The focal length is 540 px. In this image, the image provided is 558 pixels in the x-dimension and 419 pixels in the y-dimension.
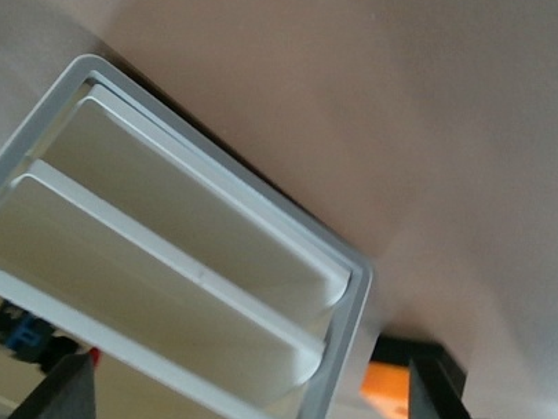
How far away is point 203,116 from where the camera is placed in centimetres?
37.9

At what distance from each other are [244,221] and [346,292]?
0.340 ft

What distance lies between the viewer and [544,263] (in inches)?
14.00

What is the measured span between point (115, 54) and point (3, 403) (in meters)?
0.229

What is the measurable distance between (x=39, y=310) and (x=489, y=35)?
277mm

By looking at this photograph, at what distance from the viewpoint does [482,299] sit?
427mm

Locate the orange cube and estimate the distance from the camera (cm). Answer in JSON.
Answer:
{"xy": [387, 387], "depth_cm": 53.7}

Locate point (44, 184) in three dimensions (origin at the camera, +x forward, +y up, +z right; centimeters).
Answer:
(32.2, 1.6, -14.1)

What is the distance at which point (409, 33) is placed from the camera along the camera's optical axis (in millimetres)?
250

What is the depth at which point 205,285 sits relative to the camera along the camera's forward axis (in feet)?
1.214

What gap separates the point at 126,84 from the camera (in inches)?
14.08

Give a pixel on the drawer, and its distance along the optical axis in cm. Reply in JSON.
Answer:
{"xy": [199, 199], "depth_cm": 41.3}

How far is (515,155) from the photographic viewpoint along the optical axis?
0.286m

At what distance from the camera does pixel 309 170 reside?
379 millimetres

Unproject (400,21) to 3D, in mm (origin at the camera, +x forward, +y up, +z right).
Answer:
(247, 89, 57)

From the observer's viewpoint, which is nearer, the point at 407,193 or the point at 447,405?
the point at 447,405

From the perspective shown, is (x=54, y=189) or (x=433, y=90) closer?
(x=433, y=90)

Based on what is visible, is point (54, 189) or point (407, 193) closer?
point (54, 189)

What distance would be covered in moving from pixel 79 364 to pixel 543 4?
21.5cm
